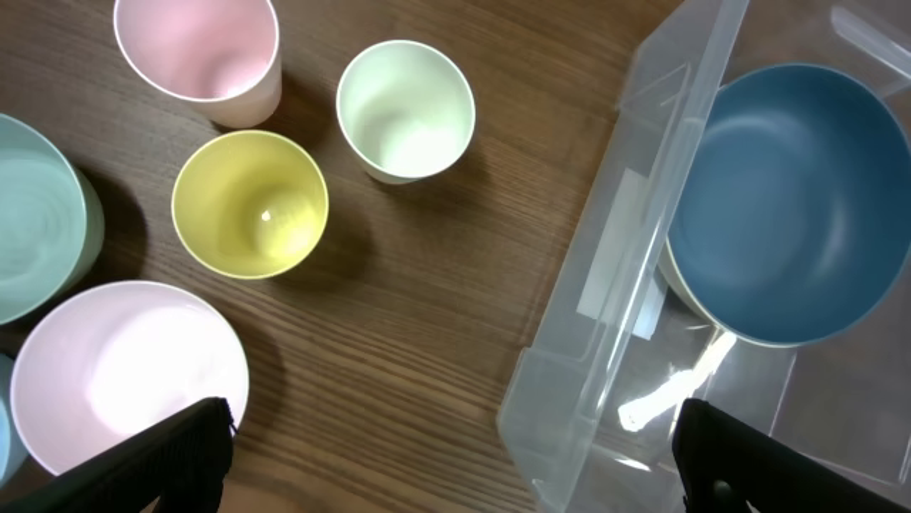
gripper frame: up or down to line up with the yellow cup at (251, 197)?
down

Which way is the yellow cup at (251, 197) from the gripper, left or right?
left

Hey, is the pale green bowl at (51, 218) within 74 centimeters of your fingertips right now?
yes

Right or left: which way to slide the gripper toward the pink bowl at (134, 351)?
left

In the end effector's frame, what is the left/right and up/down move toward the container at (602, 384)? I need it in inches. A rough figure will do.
right 3 inches and down 3 inches

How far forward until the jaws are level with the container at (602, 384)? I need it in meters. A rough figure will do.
~0.11 meters

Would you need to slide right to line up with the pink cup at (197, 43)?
no

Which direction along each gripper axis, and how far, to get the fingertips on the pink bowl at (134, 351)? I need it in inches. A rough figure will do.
left 8 inches, down 4 inches and forward 7 inches

